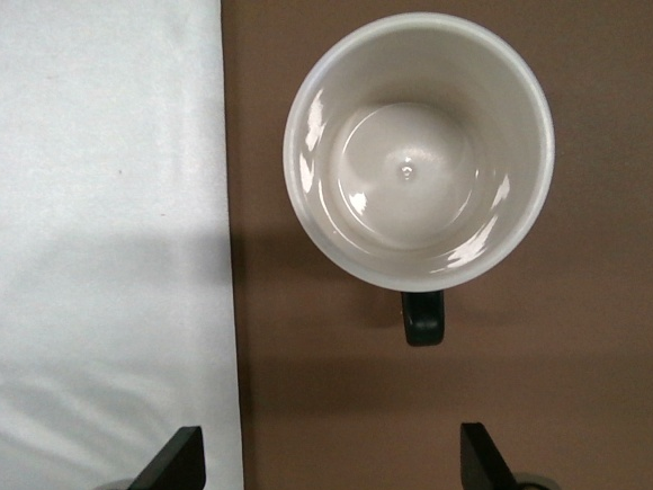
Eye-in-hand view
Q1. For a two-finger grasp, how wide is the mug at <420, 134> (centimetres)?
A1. Approximately 9.5 centimetres.

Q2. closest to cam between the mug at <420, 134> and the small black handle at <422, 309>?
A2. The small black handle.

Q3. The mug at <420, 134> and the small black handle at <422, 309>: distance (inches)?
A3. Approximately 3.9 inches.

